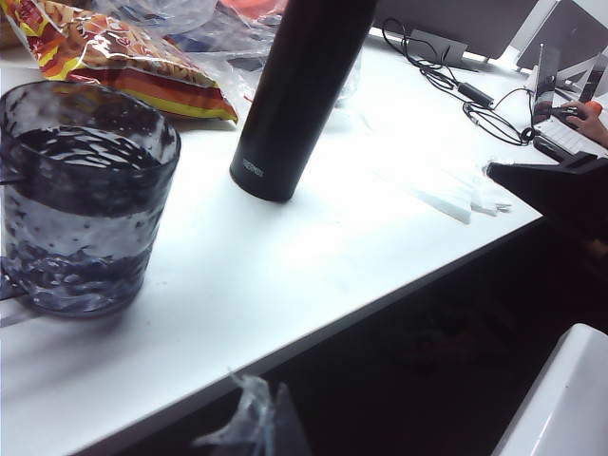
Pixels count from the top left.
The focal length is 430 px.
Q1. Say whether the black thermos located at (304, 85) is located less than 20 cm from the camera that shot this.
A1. Nope.

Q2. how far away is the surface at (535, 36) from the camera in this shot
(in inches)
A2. 64.2 in.

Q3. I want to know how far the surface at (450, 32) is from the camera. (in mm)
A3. 1351 mm.

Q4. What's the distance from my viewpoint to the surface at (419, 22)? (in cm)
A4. 124.2 cm.

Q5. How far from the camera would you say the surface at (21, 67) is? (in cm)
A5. 38.2 cm.

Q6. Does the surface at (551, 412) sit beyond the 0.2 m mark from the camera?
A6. Yep.

